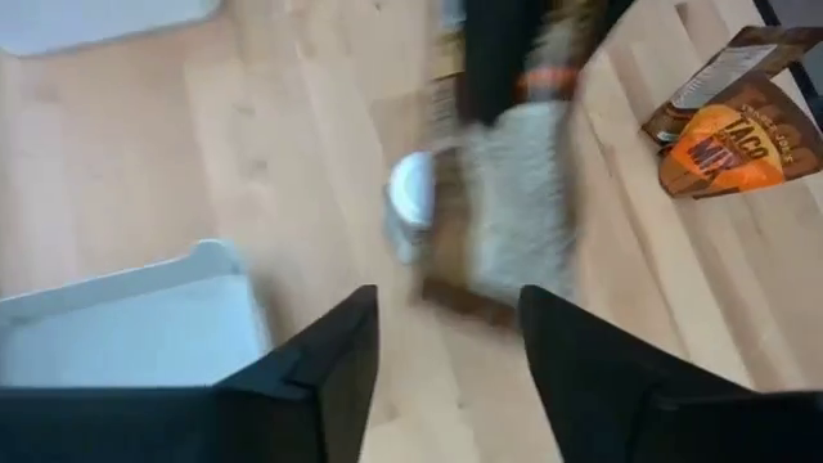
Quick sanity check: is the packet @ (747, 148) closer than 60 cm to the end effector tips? yes
